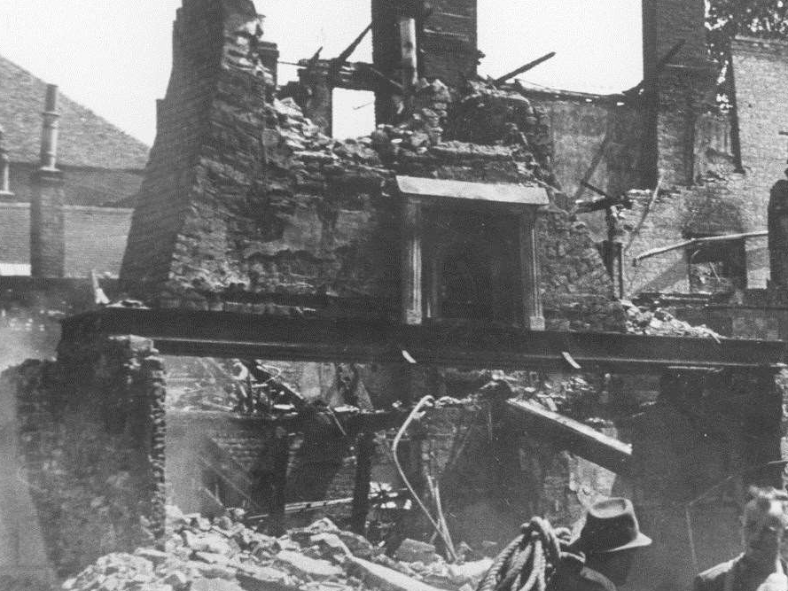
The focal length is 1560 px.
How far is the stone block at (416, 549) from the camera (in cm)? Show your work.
Endpoints: (395, 550), (438, 559)
True size ~ 42.3 cm
Size in the image = sqrt((438 - 395)**2 + (559 - 550)**2) = 44 px
Distance = focal length * true size / size in the image = 1560 * 42.3 / 44 = 1499.7 cm
